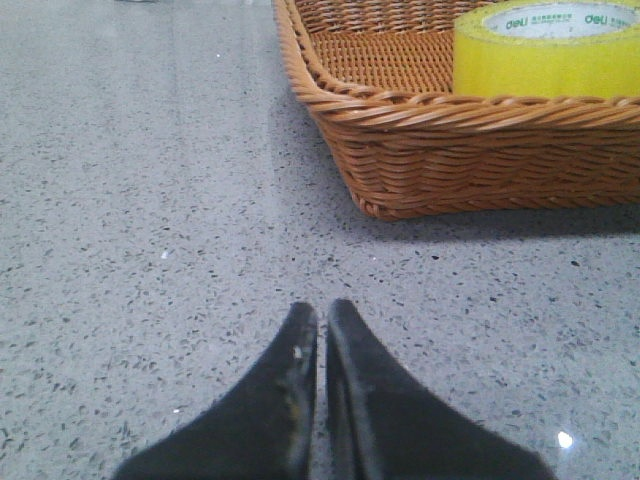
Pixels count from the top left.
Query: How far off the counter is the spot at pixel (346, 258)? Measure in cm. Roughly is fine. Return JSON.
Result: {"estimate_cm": 0}
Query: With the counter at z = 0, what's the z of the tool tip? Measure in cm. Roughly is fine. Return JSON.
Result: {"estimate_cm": 4}
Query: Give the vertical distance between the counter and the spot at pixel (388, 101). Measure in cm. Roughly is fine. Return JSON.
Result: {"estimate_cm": 7}
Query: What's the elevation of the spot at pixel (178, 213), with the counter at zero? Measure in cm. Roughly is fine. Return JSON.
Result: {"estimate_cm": 0}
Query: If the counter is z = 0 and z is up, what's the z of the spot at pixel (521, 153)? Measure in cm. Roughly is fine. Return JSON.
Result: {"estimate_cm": 4}
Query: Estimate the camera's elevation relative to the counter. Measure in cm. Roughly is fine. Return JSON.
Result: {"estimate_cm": 13}
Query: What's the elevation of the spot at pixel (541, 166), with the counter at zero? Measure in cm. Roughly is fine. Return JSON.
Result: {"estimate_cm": 3}
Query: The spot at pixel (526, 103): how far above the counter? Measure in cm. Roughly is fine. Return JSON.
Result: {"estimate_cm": 7}
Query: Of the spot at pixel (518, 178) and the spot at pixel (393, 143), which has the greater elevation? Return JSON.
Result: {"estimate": "spot at pixel (393, 143)"}
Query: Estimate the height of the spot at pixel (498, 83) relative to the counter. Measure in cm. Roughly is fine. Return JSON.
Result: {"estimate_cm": 4}
